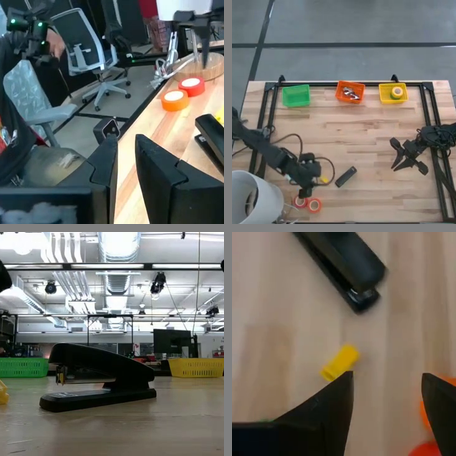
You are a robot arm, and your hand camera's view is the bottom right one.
For alignment with the yellow remover near 338,362, the direction of travel is left.
Measured along the approach axis, the fingertips are short of the yellow remover near 338,362 by 6.2 cm.
